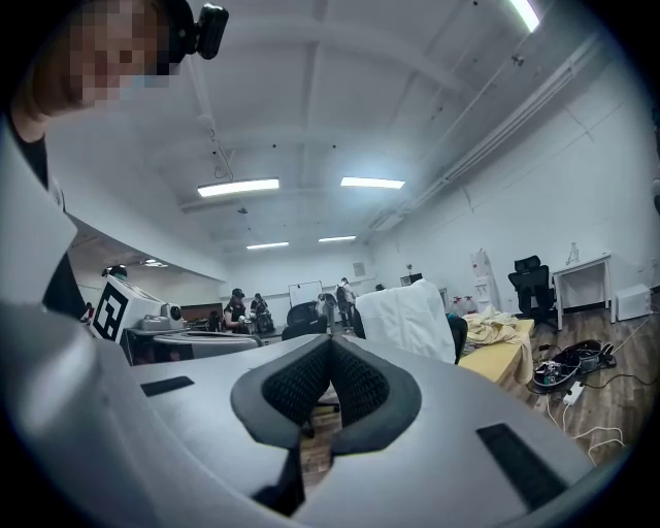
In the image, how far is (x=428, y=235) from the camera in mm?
3795

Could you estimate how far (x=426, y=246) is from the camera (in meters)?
3.924

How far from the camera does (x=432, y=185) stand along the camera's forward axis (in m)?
2.841

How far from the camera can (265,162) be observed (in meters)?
2.687

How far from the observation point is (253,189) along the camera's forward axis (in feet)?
7.284

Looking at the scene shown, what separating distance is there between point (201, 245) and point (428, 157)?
6.304 m

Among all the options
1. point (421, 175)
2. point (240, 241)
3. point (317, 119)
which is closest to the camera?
point (317, 119)

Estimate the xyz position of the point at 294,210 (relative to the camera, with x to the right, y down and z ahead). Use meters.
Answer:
(-1.057, -1.479, 4.327)

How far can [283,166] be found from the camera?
289.1cm

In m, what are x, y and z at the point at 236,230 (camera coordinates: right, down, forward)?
(-3.089, -1.032, 4.609)

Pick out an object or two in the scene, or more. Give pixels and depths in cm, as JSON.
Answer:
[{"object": "garment", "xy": [413, 318], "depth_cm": 43.2}]

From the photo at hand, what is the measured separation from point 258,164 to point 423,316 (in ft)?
11.688

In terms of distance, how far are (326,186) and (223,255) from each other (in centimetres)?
462.5

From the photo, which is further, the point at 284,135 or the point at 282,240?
the point at 282,240

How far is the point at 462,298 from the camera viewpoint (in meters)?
2.788

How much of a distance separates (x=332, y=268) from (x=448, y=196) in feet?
14.762

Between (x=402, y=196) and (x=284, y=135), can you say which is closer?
(x=284, y=135)

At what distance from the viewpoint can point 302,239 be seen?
594.6cm
